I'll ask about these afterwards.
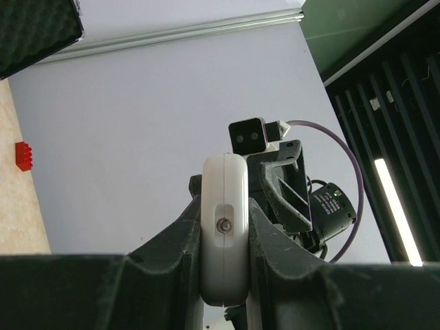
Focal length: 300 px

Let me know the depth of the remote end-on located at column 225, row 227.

About 0.3 feet

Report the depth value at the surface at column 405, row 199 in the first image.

About 7.8 feet

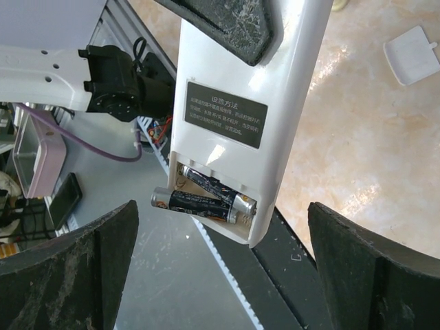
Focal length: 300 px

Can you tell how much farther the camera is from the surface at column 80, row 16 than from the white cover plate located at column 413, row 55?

About 1.2 feet

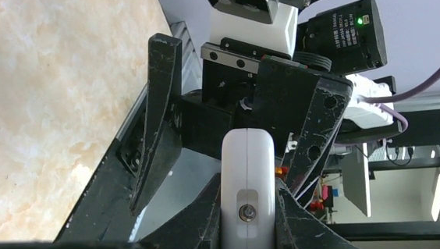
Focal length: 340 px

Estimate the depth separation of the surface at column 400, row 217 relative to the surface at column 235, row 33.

About 13.7 feet

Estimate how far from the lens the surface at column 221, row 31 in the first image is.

About 3.2 feet

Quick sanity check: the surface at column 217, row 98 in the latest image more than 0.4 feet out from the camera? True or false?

True

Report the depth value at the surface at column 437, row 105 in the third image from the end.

About 6.7 feet

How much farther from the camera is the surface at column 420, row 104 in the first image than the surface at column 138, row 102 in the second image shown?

5.4 feet

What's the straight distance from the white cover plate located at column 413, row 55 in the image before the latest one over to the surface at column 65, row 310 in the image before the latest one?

About 1.1 feet

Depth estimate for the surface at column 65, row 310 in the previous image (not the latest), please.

About 0.3 feet

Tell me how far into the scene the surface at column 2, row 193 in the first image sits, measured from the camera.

About 1.9 feet

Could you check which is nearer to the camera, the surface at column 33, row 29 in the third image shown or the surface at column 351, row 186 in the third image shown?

The surface at column 33, row 29 in the third image shown

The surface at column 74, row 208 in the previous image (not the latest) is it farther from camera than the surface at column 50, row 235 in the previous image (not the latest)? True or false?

False

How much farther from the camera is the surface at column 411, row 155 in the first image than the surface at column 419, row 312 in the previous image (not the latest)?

7.2 feet

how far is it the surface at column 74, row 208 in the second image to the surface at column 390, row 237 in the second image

About 2.3 feet

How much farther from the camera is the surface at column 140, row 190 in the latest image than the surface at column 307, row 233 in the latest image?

About 0.5 feet

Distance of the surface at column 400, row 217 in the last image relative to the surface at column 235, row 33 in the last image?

About 16.6 feet

